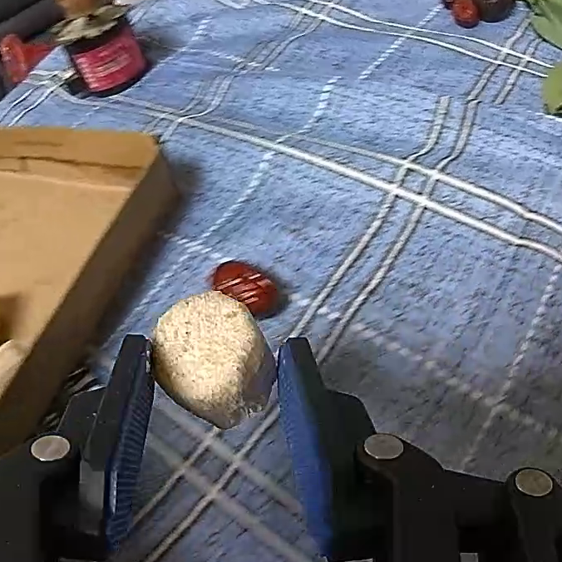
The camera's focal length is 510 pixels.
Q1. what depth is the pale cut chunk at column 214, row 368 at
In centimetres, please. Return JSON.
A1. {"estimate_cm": 10.9}

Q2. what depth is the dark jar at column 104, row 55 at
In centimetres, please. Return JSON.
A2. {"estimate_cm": 36.0}

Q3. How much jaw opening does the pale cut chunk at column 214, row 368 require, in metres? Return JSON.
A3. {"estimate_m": 0.026}

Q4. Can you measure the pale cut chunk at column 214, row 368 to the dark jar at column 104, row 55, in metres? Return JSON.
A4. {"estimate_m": 0.305}

